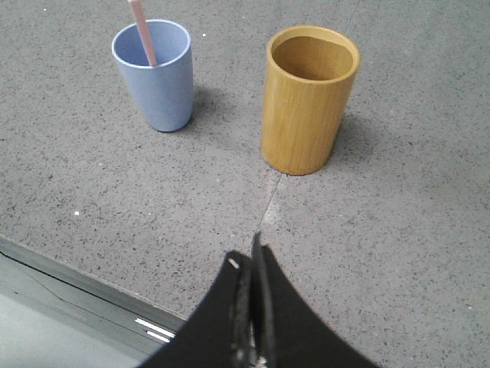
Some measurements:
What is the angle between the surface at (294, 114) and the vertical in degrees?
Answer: 0 degrees
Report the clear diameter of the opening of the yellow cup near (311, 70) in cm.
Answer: 7.5 cm
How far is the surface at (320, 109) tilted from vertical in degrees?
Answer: 1 degree
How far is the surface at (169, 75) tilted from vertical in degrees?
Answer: 4 degrees
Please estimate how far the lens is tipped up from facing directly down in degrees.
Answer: 34 degrees
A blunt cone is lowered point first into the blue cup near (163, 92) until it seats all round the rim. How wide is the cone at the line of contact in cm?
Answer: 7.3 cm
